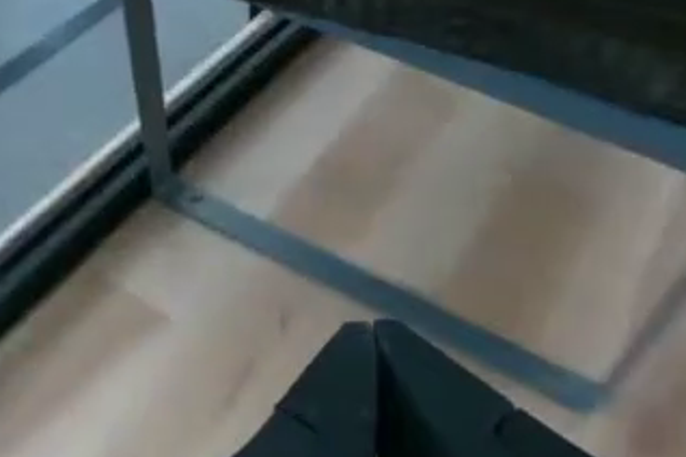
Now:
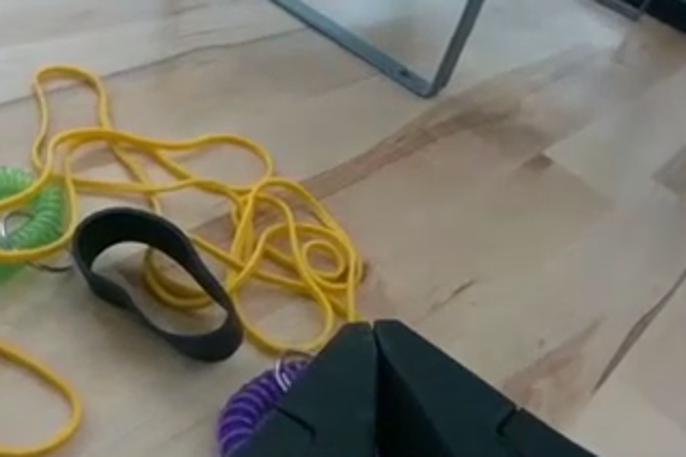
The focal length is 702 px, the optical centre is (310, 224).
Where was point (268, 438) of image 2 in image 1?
on the gripper
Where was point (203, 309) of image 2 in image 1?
out of view
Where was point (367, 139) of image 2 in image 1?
out of view
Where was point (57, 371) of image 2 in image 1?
out of view
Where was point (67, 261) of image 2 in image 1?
out of view
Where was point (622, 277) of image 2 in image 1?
out of view
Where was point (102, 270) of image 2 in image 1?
out of view
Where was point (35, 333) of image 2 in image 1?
out of view
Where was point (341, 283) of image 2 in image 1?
out of view
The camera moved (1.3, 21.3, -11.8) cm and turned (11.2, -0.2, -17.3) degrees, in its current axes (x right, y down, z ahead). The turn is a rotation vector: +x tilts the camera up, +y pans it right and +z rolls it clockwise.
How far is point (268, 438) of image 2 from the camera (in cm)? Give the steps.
In image 1: it moves with the camera, so can't triangulate
Depth by eye ≈ 6.8 cm
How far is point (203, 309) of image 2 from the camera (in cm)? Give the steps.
In image 1: out of view, so can't triangulate
Depth by eye ≈ 21.1 cm
